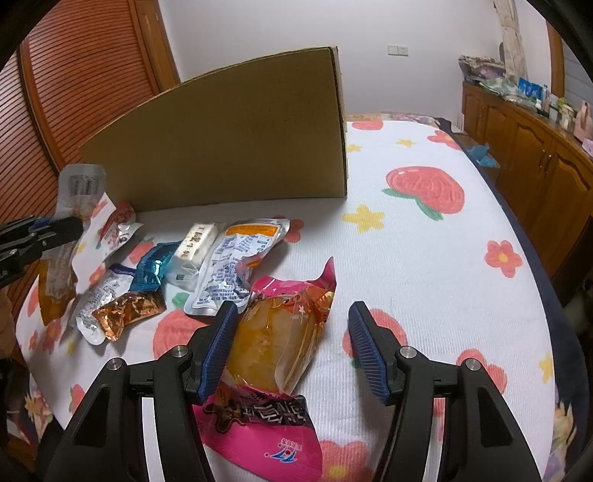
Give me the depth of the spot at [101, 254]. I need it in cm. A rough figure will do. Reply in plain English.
I'd estimate 21 cm.

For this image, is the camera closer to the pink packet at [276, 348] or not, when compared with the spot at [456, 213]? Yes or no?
yes

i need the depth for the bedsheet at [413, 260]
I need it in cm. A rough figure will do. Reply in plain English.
The bedsheet at [413, 260] sits about 14 cm away.

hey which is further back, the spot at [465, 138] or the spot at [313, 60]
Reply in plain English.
My answer is the spot at [465, 138].

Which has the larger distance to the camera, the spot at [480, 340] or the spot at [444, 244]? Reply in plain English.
That's the spot at [444, 244].

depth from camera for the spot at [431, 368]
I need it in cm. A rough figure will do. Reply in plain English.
Close to 6 cm.

